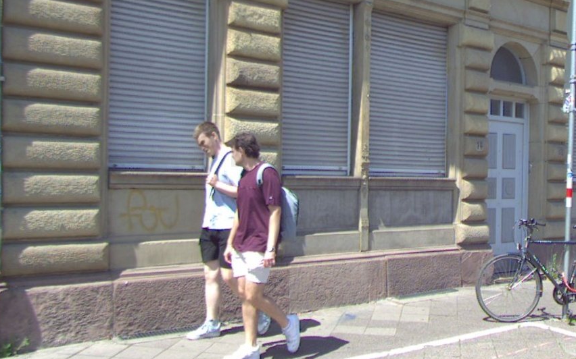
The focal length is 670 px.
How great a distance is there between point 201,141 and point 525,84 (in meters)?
5.42

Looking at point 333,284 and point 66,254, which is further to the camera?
point 333,284

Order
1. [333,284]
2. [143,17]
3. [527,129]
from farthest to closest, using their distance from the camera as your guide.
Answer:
1. [527,129]
2. [333,284]
3. [143,17]

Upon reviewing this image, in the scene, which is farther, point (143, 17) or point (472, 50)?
point (472, 50)

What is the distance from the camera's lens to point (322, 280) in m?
7.29

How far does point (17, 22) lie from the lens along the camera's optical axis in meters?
5.80

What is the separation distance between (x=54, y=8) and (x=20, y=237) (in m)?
1.83

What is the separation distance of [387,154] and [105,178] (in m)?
3.48

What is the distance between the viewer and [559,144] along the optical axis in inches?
378

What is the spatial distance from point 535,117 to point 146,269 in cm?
621

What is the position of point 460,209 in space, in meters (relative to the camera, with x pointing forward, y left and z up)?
(8.59, -2.27, -0.38)

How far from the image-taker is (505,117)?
31.2 feet

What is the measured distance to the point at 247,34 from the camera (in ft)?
22.3

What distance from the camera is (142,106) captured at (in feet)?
21.8

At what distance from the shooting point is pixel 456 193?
8604 mm

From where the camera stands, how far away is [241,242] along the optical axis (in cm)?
545

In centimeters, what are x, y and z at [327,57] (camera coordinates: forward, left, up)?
(774, -47, 136)

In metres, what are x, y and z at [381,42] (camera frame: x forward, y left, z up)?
(8.17, -1.16, 1.62)

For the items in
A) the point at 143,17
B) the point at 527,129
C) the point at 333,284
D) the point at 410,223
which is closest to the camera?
the point at 143,17

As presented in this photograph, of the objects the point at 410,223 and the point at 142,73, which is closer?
the point at 142,73

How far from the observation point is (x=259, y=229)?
538 centimetres

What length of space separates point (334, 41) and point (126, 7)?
2.39 metres

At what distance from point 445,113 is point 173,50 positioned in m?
3.75
